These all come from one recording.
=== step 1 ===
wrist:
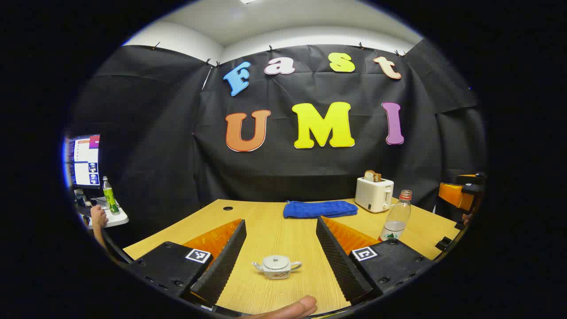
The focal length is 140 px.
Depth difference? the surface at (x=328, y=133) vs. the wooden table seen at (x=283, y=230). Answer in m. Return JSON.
{"value_m": 0.268}

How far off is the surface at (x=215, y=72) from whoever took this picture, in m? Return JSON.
{"value_m": 0.949}

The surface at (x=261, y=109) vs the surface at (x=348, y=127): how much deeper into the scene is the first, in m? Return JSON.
{"value_m": 0.129}

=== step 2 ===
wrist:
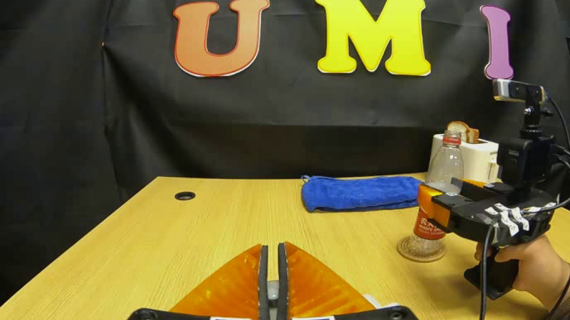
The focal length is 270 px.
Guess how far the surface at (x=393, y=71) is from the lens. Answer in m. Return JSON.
{"value_m": 0.666}

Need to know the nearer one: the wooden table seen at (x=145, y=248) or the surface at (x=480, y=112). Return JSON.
{"value": "wooden table seen at (x=145, y=248)"}

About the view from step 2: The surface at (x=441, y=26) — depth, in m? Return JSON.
{"value_m": 0.613}

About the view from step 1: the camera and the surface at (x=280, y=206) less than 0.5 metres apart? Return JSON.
{"value": false}

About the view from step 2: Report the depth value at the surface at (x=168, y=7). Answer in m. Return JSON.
{"value_m": 0.671}

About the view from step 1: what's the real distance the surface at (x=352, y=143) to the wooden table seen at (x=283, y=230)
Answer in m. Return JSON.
{"value_m": 0.601}

